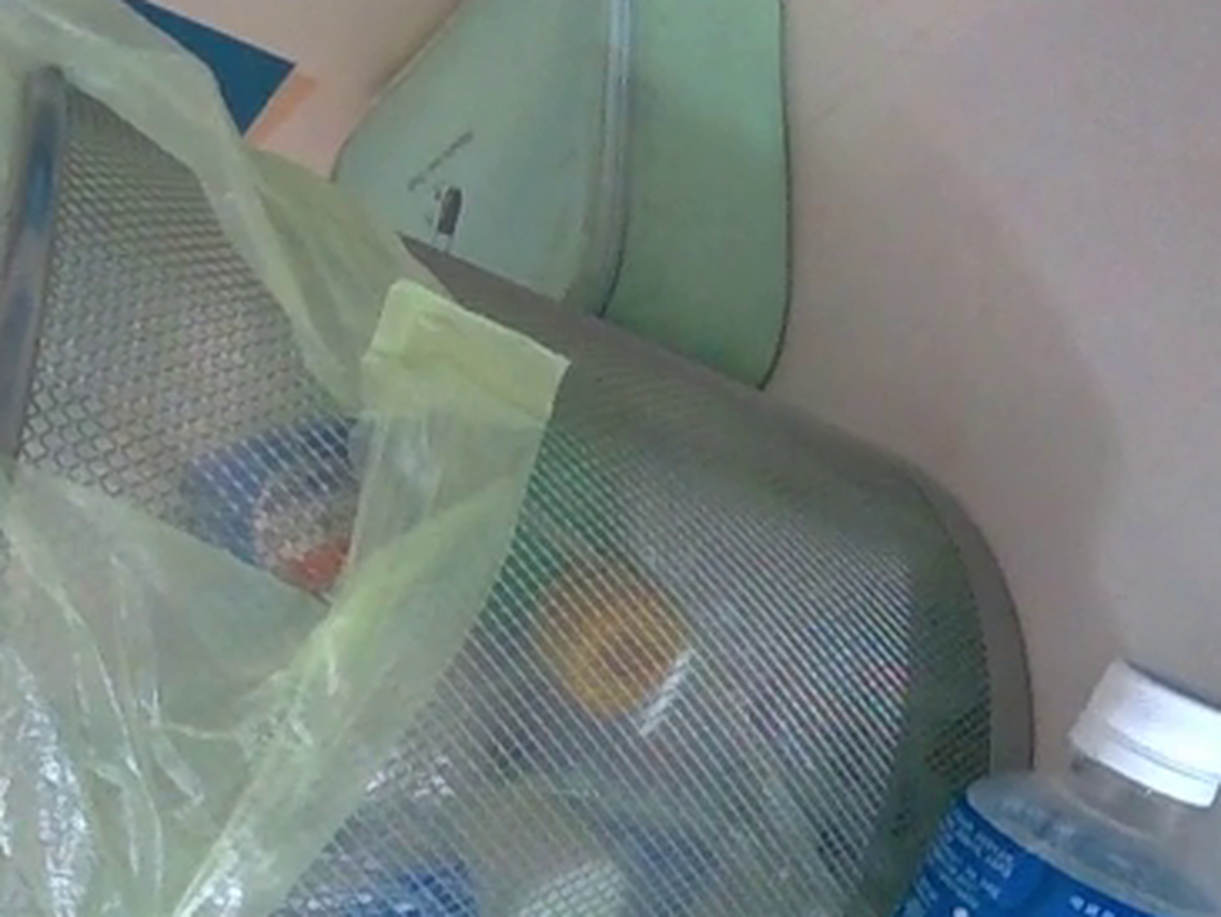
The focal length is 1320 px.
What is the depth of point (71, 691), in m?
0.208
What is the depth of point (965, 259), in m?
0.413
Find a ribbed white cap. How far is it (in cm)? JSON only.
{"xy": [1169, 741], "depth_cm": 27.4}
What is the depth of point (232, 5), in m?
0.630
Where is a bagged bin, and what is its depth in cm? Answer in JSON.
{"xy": [372, 691], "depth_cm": 23.5}
